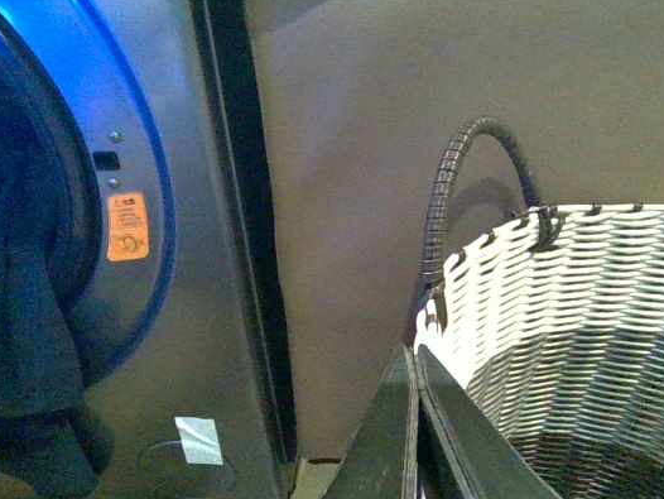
Prompt: How far is the spot at pixel (x=221, y=15) from me, looking through this camera (centimeters)? Roughly is fine. Answer in a sentence.
Response: It's about 35 cm away.

Prompt: Need depth of the spot at pixel (x=342, y=154) from the camera. [centimeters] Roughly is fine. Tell me briefly.
Response: 39 cm or so.

Prompt: The spot at pixel (x=222, y=440) and the spot at pixel (x=258, y=56): which of them is farther from the lens? Tell me briefly.
Response: The spot at pixel (x=222, y=440), I'd say.

Prompt: So how far away from us is the spot at pixel (x=439, y=116) in this picture (centimeters)? Roughly is fine. Answer in a sentence.
Response: The camera is 37 cm from the spot at pixel (x=439, y=116).

